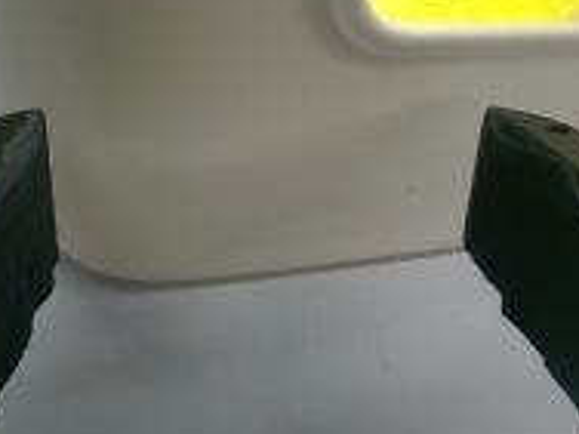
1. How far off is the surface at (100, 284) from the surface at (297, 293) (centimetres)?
Best guess: 4.8 cm.
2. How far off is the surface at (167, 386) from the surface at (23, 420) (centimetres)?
Best guess: 3.1 cm.
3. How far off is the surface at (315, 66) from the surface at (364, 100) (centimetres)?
Best guess: 1.4 cm.
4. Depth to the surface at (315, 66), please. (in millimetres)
96 mm from the camera.
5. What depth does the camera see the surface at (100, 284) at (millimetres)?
I'd say 154 mm.
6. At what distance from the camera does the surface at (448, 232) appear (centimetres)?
It's 17.1 cm away.
